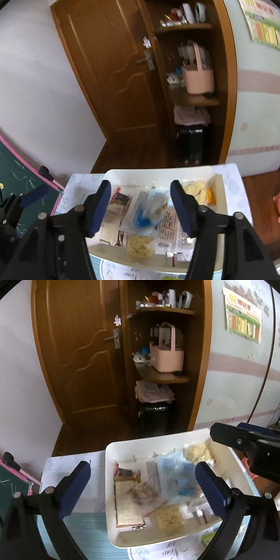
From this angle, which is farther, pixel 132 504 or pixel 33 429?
pixel 33 429

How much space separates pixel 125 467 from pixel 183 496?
178 mm

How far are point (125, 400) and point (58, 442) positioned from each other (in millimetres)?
881

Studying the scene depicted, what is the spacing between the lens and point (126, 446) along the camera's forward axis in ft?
1.08

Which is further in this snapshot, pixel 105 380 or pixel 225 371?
pixel 105 380

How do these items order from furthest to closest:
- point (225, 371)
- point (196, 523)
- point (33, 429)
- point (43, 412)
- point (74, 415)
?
point (74, 415), point (43, 412), point (33, 429), point (225, 371), point (196, 523)

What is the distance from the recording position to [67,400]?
1.30 meters

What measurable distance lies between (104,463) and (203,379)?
2.176 feet

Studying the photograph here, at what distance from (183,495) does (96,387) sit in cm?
127.2

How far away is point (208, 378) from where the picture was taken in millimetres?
689

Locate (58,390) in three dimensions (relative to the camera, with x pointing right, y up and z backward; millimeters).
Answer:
(-873, 327, -1203)

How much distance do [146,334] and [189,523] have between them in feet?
4.18

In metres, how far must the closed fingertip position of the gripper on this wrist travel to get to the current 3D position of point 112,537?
0.17

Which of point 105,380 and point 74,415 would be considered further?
point 74,415

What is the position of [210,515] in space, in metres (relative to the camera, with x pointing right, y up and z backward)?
(0.166, -0.223, -0.217)

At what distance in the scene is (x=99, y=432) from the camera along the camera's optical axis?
140.9 cm

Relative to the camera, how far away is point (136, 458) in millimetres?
366

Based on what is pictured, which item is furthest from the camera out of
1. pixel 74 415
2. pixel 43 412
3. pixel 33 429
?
pixel 74 415

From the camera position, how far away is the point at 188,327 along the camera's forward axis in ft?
1.92

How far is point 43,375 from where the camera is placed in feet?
3.38

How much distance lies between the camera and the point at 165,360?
0.75 meters

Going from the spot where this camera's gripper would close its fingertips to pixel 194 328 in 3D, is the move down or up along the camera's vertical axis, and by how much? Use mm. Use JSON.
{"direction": "up", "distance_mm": 542}

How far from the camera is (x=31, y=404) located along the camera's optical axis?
0.84 metres

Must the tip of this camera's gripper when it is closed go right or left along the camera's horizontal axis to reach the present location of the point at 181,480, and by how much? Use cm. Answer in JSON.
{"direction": "right", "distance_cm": 9.6}

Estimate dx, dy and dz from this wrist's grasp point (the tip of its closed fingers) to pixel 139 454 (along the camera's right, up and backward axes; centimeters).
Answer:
(-0.3, -5.4, -22.9)

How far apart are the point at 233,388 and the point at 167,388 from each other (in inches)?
21.98

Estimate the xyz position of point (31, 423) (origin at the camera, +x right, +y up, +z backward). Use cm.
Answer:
(-91.0, -2.1, -83.2)
